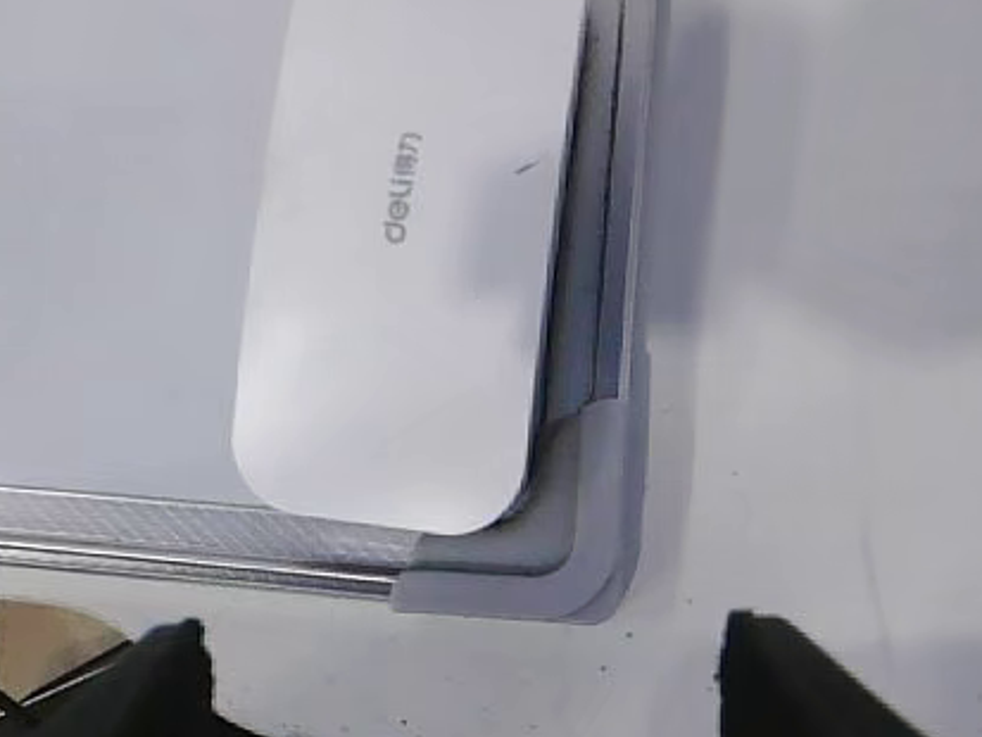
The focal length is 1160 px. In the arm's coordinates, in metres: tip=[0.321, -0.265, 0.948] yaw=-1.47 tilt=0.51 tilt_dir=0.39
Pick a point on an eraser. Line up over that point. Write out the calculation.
Eraser: at (407, 224)
Spot straight below the gripper: (540, 606)
Error right in the image ≈ -0.024 m
Error up in the image ≈ 0.077 m
Image right, in the arm's axes = (cos(yaw), sin(yaw)) = (cos(-1.47), sin(-1.47)) = (0.101, -0.995)
Image up, in the arm's axes = (-sin(yaw), cos(yaw)) = (0.995, 0.101)
Move = error right × image right + error up × image up = -0.024 × (0.101, -0.995) + 0.077 × (0.995, 0.101) = (0.074, 0.032) m
New position = tip + move = (0.321, -0.265) + (0.074, 0.032) = (0.395, -0.233) m
Length of the move = √(0.074² + 0.032²) = 0.081 m
Lined up before the move (within 0.02 m)? 0.081 ≥ 0.02, so no
